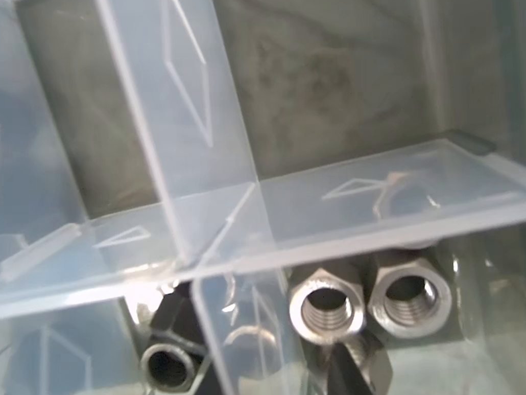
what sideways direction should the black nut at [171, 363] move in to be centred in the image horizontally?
right

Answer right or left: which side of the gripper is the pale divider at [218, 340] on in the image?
left

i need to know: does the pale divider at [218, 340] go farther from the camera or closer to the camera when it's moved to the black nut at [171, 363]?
farther

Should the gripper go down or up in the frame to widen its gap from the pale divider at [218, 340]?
down

